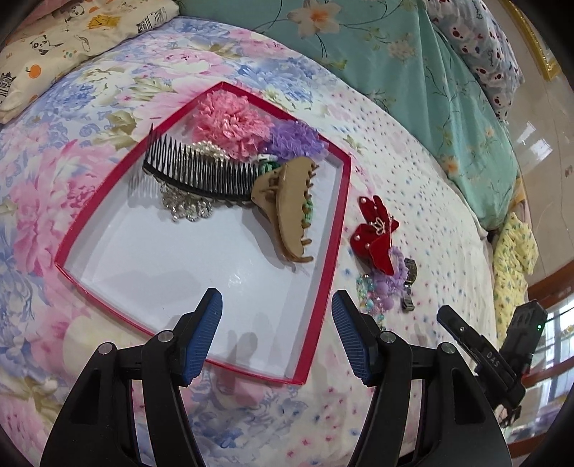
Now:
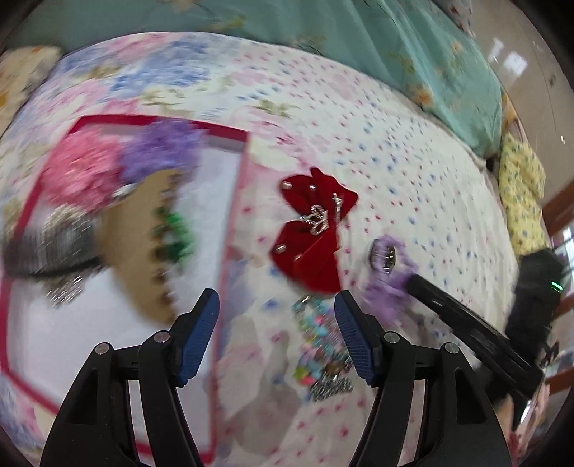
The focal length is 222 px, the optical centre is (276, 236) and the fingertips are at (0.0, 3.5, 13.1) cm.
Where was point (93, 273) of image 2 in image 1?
[224, 206]
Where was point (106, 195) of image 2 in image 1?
[250, 153]
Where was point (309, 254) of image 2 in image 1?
[374, 245]
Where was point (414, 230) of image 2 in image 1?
[428, 259]
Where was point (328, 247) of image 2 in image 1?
[385, 244]
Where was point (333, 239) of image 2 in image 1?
[388, 240]
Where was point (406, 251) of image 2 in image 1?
[421, 270]
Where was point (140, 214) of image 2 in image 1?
[295, 179]
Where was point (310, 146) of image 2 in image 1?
[372, 180]
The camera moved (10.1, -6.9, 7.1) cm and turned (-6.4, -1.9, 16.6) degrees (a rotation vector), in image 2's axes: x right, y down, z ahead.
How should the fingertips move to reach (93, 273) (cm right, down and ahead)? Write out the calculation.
Match in image 1: (224, 206)
Lens distortion: too large to triangulate
Depth ≈ 13.5 cm
Right of the camera ≈ -15.2 cm
Down from the camera ≈ 3.1 cm
From the fingertips = (right, down, depth) - fingertips = (-15.2, 3.1, 13.5) - (0.0, 3.5, 13.1) = (-15.2, -0.4, 0.4) cm
Between the fingers? no
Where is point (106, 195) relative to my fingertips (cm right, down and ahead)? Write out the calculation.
Match in image 1: (250, 153)
Lens distortion: too large to triangulate
Depth ≈ 14.9 cm
Right of the camera ≈ -14.9 cm
Down from the camera ≈ -3.6 cm
From the fingertips = (right, down, depth) - fingertips = (-14.9, -3.6, 14.9) - (0.0, 3.5, 13.1) = (-14.9, -7.1, 1.8) cm
Between the fingers? no
